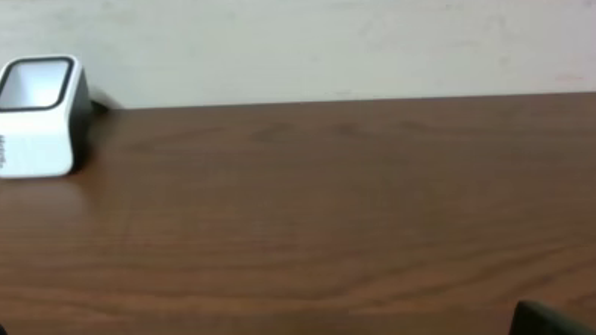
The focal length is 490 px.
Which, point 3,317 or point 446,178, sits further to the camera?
point 446,178

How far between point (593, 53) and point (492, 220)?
13.17 inches

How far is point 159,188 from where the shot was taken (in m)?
0.446

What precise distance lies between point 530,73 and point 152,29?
1.487 feet

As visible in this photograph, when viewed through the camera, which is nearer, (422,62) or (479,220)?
(479,220)

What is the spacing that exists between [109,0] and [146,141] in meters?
0.166

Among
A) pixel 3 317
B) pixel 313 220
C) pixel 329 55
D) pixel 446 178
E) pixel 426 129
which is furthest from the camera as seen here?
pixel 329 55

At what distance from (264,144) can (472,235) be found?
0.737 feet

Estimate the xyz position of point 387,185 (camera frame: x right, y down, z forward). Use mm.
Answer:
(79, 17, 453)

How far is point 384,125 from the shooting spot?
0.564m

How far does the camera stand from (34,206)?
0.416 meters

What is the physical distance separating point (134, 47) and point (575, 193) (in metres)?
0.475

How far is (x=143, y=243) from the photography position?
1.237ft

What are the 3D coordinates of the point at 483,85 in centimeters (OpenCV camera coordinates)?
(22.3, -10.0, 62.7)

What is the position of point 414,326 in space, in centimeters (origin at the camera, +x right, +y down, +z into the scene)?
(7.2, 9.9, 31.2)

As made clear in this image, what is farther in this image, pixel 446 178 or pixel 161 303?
pixel 446 178

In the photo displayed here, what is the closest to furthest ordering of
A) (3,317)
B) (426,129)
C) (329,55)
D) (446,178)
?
(3,317) → (446,178) → (426,129) → (329,55)

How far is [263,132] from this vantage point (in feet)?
1.784

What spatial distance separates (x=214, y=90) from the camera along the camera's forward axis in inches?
23.62

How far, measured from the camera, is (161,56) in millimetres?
573

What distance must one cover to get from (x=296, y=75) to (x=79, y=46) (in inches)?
10.20

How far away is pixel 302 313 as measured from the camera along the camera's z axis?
12.55 inches

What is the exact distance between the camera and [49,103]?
456 mm
